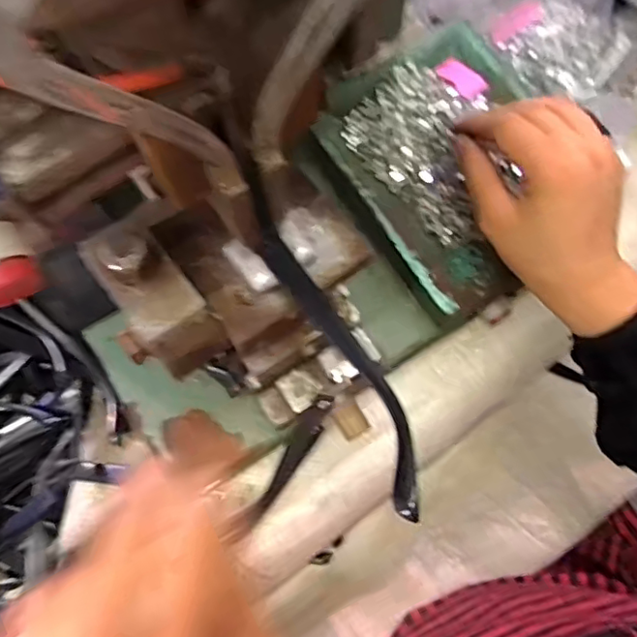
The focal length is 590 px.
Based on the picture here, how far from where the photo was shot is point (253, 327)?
270 millimetres

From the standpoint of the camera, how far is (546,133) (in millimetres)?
355

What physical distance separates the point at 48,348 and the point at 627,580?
1.552 feet

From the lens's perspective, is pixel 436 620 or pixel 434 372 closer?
pixel 436 620

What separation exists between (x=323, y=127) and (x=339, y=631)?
381mm

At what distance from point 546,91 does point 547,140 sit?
20.0 centimetres

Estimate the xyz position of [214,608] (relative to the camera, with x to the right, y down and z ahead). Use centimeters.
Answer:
(-3.3, 9.3, 18.8)

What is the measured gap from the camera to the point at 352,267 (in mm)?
280

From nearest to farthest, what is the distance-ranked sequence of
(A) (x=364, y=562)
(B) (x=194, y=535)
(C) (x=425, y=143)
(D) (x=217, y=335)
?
1. (B) (x=194, y=535)
2. (D) (x=217, y=335)
3. (C) (x=425, y=143)
4. (A) (x=364, y=562)

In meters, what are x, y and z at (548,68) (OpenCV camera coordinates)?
(0.200, -0.217, 0.510)

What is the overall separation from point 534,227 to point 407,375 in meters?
0.159

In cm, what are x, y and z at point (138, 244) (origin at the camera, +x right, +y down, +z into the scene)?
(-7.7, -3.2, 25.0)

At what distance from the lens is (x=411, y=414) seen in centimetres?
45.4

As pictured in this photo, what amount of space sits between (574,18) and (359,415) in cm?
42.5

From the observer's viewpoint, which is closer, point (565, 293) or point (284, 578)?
point (565, 293)

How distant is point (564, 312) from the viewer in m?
0.370

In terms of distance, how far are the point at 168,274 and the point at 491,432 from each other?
1.256 feet

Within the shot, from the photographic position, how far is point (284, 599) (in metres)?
0.515

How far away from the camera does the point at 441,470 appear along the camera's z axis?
0.533 metres

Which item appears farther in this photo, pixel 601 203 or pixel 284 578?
pixel 284 578

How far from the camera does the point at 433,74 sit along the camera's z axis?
46.8cm

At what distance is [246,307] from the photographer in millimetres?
268

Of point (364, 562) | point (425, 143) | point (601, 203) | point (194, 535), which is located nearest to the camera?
point (194, 535)
